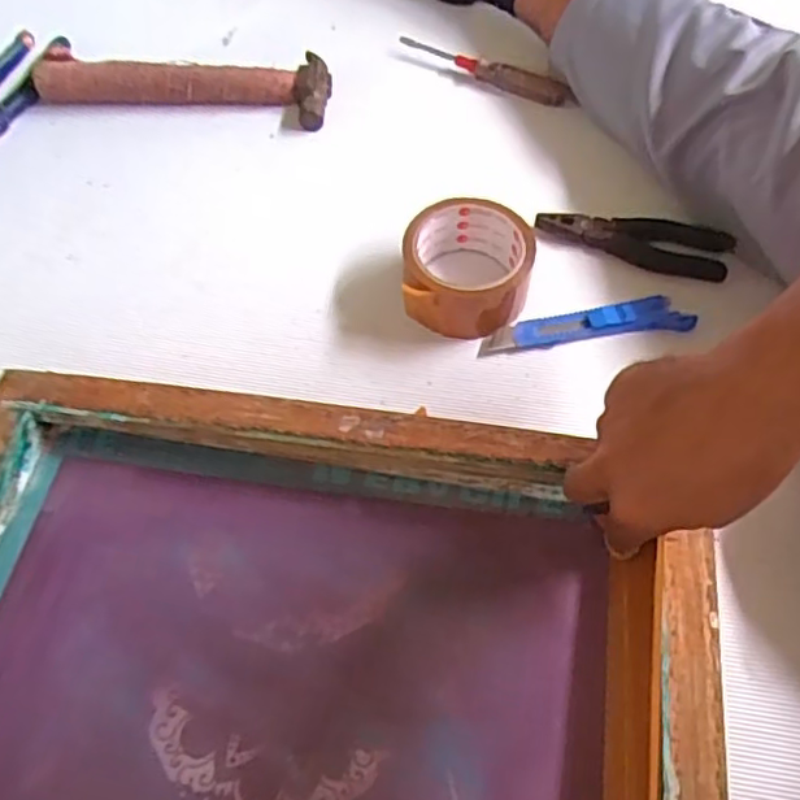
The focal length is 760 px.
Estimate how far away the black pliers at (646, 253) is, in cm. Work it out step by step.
Edges: (536, 215), (731, 252)
Actual span across the line of sight ~ 15.8 cm
Span in the image = sqrt((731 - 536)**2 + (252 - 215)**2) = 198 px
Distance = focal length * actual span / span in the image = 760 * 15.8 / 198 = 60.6 cm
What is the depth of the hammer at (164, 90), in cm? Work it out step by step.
Edges: (35, 63), (331, 93)
Actual span across the line of sight ~ 27.0 cm
Span in the image = sqrt((331 - 35)**2 + (93 - 63)**2) = 298 px
Distance = focal length * actual span / span in the image = 760 * 27.0 / 298 = 68.9 cm
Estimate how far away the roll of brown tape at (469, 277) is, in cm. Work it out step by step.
Edges: (468, 197), (468, 339)
Actual span across the line of sight ~ 10.6 cm
Span in the image = 339 - 197 = 142 px
Distance = focal length * actual span / span in the image = 760 * 10.6 / 142 = 56.7 cm
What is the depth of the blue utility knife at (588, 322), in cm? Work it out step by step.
Edges: (482, 341), (697, 316)
Actual span across the line of sight ~ 16.1 cm
Span in the image = sqrt((697 - 482)**2 + (341 - 316)**2) = 216 px
Distance = focal length * actual span / span in the image = 760 * 16.1 / 216 = 56.6 cm
